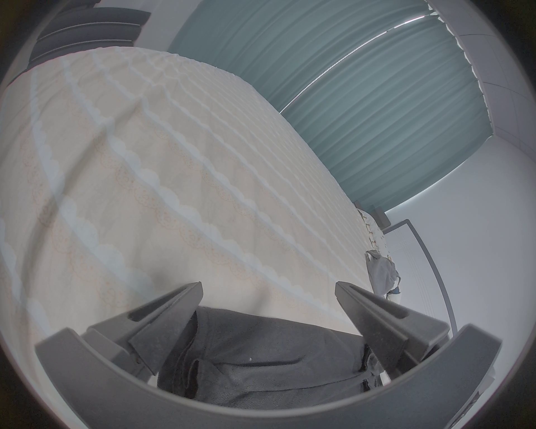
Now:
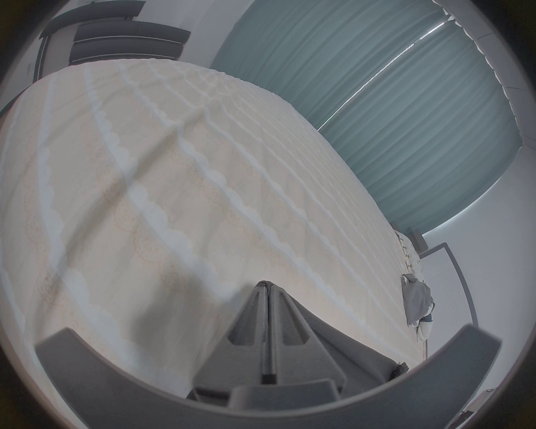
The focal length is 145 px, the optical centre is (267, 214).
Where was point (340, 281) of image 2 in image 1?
[296, 270]
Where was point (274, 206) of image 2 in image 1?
[216, 201]
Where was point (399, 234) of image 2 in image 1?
[362, 212]
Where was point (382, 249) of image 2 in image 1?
[344, 229]
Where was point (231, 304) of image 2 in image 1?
hidden
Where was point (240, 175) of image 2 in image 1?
[177, 170]
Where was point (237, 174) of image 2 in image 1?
[173, 170]
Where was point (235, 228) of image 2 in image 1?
[170, 231]
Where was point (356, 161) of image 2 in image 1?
[318, 144]
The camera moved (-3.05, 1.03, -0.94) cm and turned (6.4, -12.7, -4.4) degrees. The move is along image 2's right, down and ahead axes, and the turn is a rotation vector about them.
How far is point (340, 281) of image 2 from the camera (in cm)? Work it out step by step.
Same point in image 1: (296, 270)
Lens distortion: too large to triangulate
Depth ~ 19.7 cm
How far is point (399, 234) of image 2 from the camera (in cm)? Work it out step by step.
Same point in image 1: (362, 212)
Lens distortion: too large to triangulate
Depth ~ 105.4 cm
